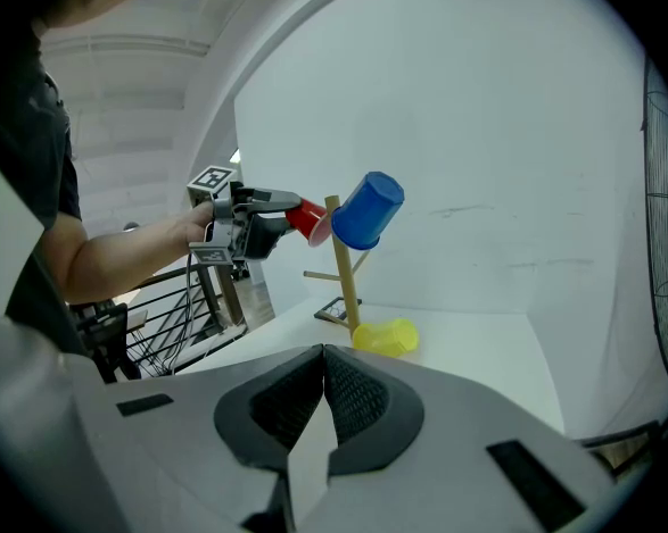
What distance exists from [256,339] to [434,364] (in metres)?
0.511

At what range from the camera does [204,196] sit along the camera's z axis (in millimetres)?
217

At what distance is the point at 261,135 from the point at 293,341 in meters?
0.985

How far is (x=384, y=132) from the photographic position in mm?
420

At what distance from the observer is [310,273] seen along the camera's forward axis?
0.726 ft

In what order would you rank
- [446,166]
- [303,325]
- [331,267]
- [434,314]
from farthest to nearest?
[331,267] → [303,325] → [434,314] → [446,166]

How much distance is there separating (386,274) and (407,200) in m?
0.239

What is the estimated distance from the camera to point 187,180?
171.3cm

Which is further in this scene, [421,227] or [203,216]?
[421,227]

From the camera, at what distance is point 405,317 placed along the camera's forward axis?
1.606 ft

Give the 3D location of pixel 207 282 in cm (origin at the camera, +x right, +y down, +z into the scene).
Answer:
(-159.1, 20.6, 186.2)

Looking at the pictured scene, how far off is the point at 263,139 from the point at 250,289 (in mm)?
4220

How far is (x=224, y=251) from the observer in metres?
0.217

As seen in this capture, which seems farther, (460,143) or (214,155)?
(214,155)

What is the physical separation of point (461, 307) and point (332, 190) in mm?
563

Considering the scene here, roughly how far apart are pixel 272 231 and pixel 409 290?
43.8 centimetres

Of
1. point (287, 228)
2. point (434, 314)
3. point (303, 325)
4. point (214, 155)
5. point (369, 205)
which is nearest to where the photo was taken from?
point (369, 205)

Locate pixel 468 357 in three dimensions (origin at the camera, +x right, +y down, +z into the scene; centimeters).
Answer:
(27.9, 18.8, 28.2)

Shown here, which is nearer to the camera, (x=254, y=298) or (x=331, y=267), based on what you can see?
(x=331, y=267)

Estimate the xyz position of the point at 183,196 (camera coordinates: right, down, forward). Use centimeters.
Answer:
(-256.0, -121.0, 222.3)

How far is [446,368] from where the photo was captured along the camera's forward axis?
276 mm

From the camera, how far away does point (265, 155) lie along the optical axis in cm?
74.6

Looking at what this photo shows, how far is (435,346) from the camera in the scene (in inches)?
13.63
